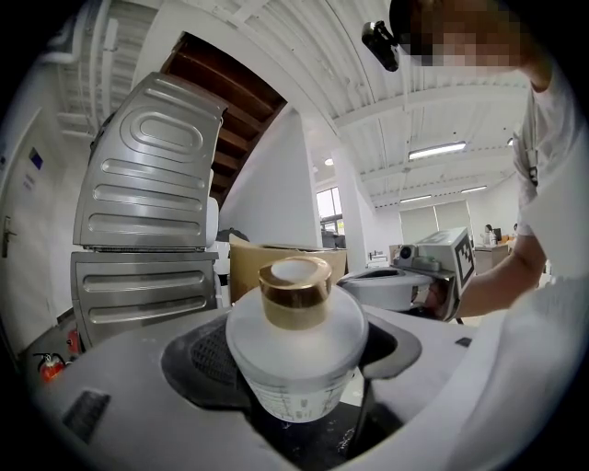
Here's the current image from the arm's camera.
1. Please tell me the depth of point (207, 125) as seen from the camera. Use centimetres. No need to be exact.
51 centimetres.
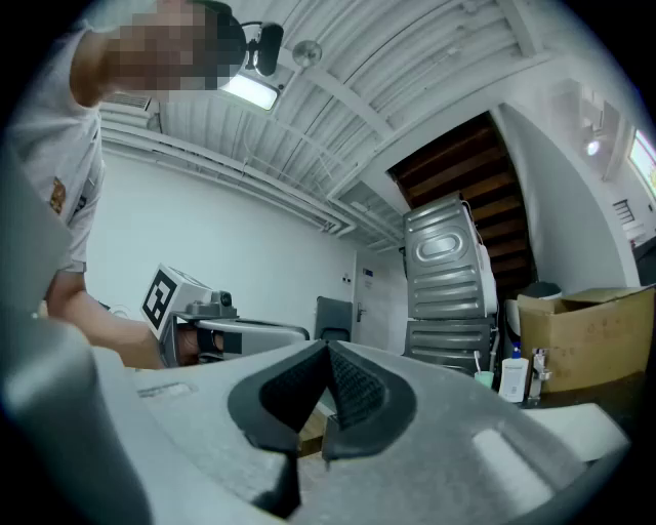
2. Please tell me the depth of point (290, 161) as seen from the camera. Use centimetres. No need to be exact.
184 centimetres.
